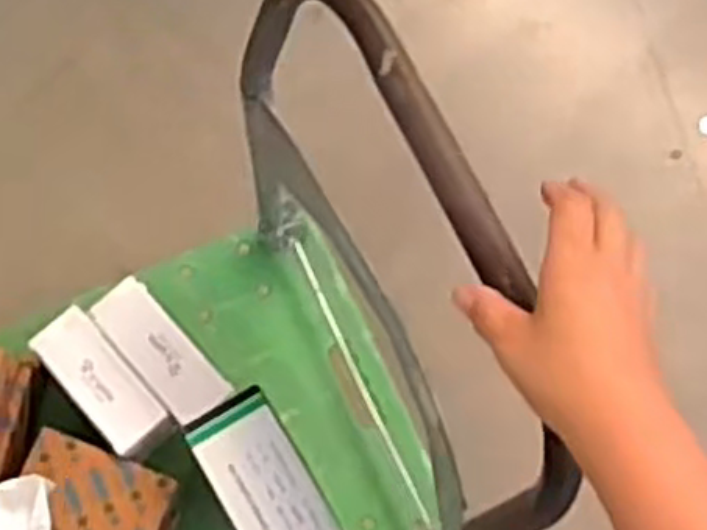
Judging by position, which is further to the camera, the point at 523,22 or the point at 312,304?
the point at 523,22

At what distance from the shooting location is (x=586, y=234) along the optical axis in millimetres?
555

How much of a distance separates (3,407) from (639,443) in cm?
76.0

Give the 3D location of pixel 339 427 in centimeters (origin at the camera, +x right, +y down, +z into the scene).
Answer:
(-1.6, 18.3, 123.3)

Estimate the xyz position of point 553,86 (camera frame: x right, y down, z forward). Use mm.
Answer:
(275, -246, 1517)

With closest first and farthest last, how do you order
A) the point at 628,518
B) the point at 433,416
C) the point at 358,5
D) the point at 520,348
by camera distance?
the point at 628,518, the point at 520,348, the point at 358,5, the point at 433,416

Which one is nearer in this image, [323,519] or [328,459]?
[323,519]

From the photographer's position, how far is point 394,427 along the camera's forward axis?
1.222m

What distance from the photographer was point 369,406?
4.029 feet

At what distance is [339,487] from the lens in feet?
4.019

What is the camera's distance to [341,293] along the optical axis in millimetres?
1257

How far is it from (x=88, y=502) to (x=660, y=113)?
893 mm

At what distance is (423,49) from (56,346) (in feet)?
2.413

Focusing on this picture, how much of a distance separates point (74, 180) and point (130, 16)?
250 mm

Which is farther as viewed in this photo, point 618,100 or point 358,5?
point 618,100

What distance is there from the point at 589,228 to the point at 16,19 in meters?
1.204

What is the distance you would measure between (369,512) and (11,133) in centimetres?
74.2

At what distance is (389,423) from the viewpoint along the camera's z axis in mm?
1225

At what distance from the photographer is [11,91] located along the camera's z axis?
1533mm

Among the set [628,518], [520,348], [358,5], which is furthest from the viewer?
[358,5]

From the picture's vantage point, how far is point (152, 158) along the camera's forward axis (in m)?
1.503

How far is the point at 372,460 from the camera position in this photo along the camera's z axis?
1.221 metres

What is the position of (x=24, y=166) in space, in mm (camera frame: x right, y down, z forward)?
(-458, -138, 1507)
